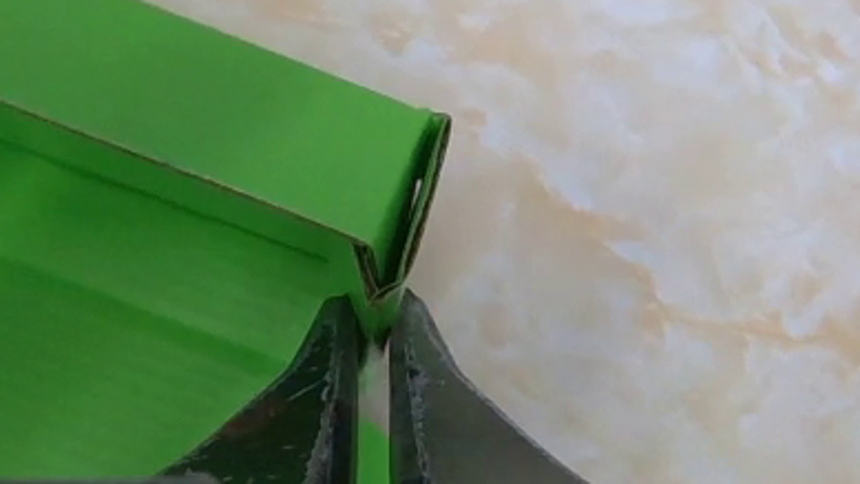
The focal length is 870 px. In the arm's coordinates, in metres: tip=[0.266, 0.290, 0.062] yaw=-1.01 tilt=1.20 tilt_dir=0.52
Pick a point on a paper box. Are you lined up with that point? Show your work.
Paper box: pixel (71, 82)
Where the gripper would land if lowered straight down: (380, 316)
Gap right in the image ≈ -0.046 m
Gap up in the image ≈ 0.025 m
Image right, in the arm's axes = (cos(yaw), sin(yaw)) = (cos(-1.01), sin(-1.01)) = (0.532, -0.847)
Image up, in the arm's axes = (-sin(yaw), cos(yaw)) = (0.847, 0.532)
Move = gap right · image right + gap up · image up = -0.046 · (0.532, -0.847) + 0.025 · (0.847, 0.532) = (-0.003, 0.052) m
Goal = tip + move = (0.266, 0.290) + (-0.003, 0.052) = (0.263, 0.342) m
Length of the move = √((-0.003)² + 0.052²) = 0.052 m
Lined up (within 0.02 m)? 0.052 ≥ 0.02, so no
